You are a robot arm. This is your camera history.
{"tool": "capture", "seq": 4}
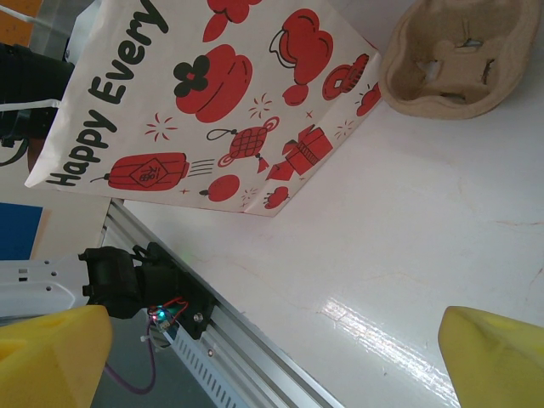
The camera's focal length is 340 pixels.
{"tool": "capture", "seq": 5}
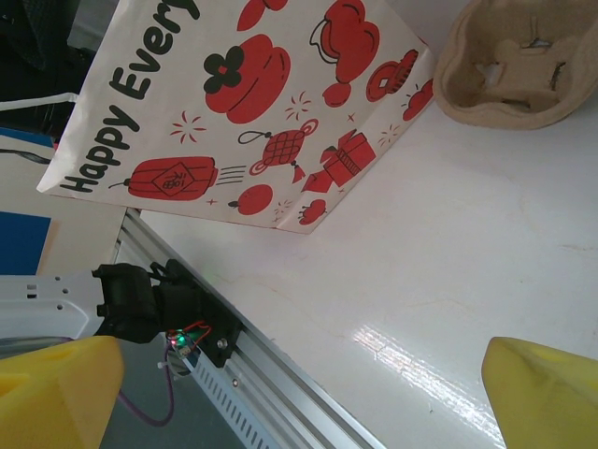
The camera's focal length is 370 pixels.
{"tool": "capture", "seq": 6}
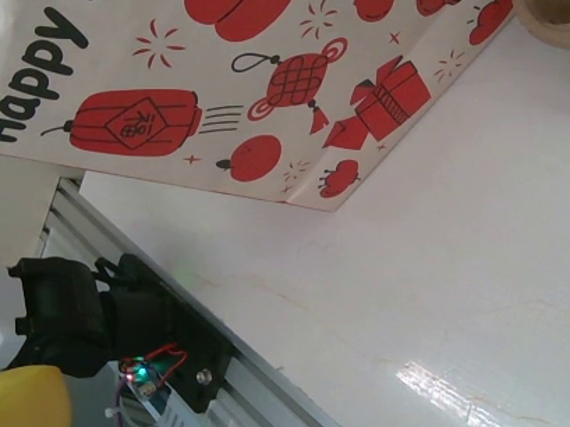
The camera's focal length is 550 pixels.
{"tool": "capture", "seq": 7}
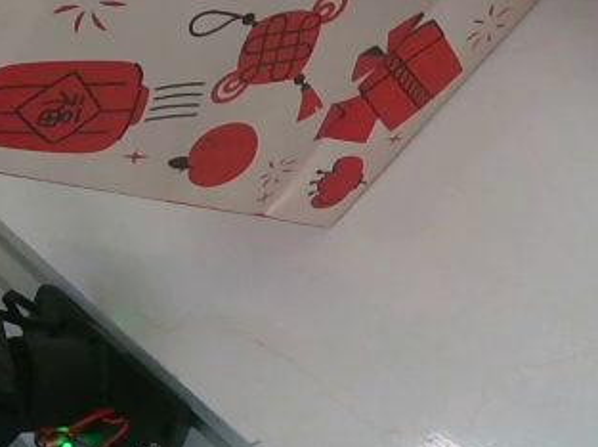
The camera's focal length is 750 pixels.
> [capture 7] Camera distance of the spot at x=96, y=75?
10.2 inches
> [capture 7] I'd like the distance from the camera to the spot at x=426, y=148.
15.1 inches
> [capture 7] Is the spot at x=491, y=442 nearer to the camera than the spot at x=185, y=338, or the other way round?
the spot at x=491, y=442
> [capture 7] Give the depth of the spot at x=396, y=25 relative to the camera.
12.5 inches
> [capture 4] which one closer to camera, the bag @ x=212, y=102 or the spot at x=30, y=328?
the spot at x=30, y=328
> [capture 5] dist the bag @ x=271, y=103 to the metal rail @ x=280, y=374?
11.9 inches
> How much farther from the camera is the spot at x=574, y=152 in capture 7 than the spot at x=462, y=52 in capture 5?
2.1 inches
